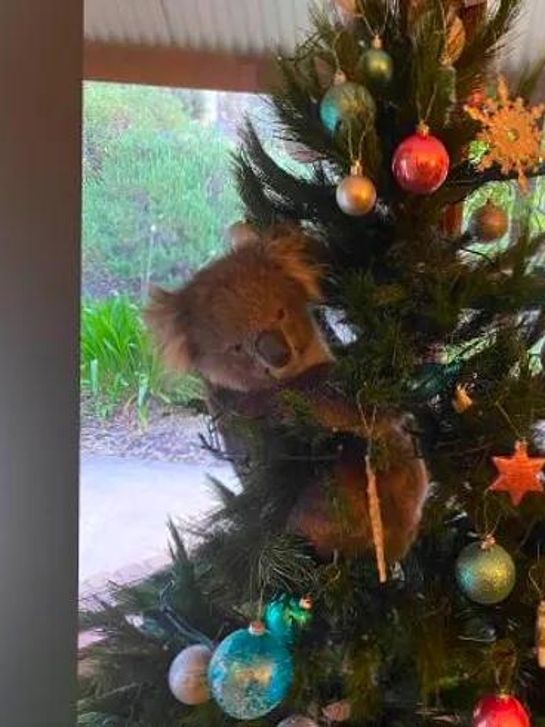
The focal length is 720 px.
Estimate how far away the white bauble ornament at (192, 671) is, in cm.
68.8
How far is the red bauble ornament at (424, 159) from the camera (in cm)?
66.4
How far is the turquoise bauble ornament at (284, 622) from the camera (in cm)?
68.9
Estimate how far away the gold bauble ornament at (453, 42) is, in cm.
71.8
